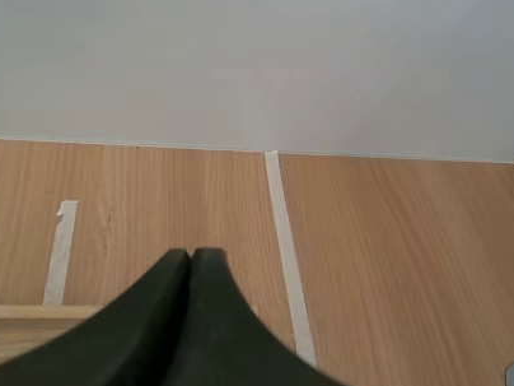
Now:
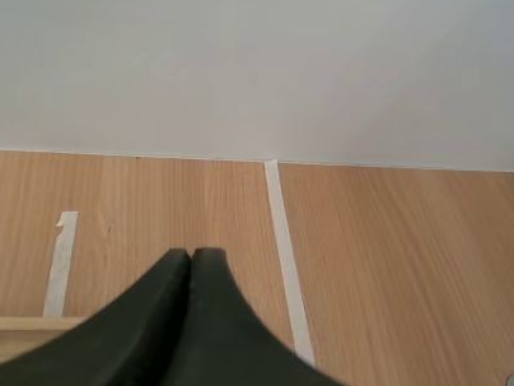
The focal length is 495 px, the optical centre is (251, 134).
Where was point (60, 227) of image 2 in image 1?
[60, 216]
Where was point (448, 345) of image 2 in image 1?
[447, 335]
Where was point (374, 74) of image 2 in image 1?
[376, 64]
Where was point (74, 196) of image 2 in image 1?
[74, 186]
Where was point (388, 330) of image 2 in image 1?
[388, 320]
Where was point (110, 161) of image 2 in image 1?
[109, 150]
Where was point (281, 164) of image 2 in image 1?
[281, 155]
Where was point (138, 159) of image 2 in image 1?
[137, 149]
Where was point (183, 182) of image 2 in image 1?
[183, 172]
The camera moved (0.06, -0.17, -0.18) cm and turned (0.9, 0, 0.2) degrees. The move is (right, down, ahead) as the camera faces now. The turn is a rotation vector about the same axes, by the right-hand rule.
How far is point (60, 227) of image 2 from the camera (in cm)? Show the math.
Match in image 1: (60, 216)
Lens distortion: small
With the camera's turn undone = (60, 216) rotated by (-0.9, 0, -0.2) degrees = (60, 225)
Disparity in y = 225 - 227 = -2 px, too small to triangulate
Estimated depth ≈ 36.1 cm
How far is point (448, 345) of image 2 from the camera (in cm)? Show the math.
Match in image 1: (447, 335)
Lens distortion: small
With the camera's turn undone = (447, 335) rotated by (-0.9, 0, -0.2) degrees = (449, 343)
Disparity in y = 343 - 345 = -2 px, too small to triangulate
Estimated depth ≈ 35.3 cm
